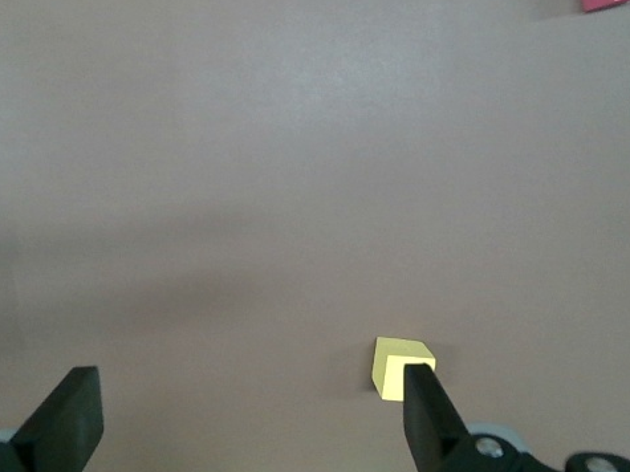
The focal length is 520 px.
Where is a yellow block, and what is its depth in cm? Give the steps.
Pixel: (394, 353)
Edges: (400, 401), (407, 339)
Apparent size = √((407 − 400)² + (401 − 339)²) = 62 px
Physical size ≈ 8.0 cm
Distance from the camera = focal length × physical size ÷ apparent size = 520 × 8.0 ÷ 62 = 67.1 cm
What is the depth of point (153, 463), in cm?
69.5
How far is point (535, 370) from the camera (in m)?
0.71
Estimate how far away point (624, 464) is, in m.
0.09
